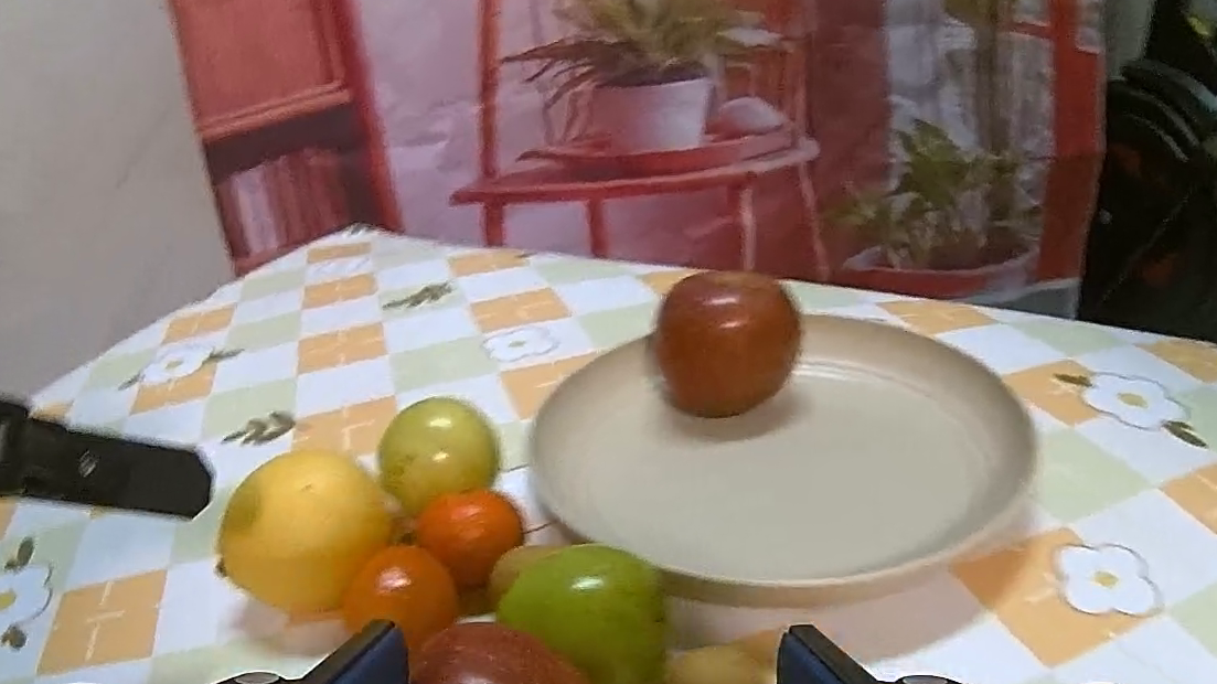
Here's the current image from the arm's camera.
Prompt: As the camera sees it, how much left or right, up or down, and forward or back does the beige plate at pixel (894,450) need to travel to get to the dark red apple at pixel (728,331)? Answer in centimeters. Count right and up and forward as positive.
Response: [-7, +5, +1]

Prompt: Is the dark red apple too wide for gripper fingers that max out at 10 cm?
Response: Nope.

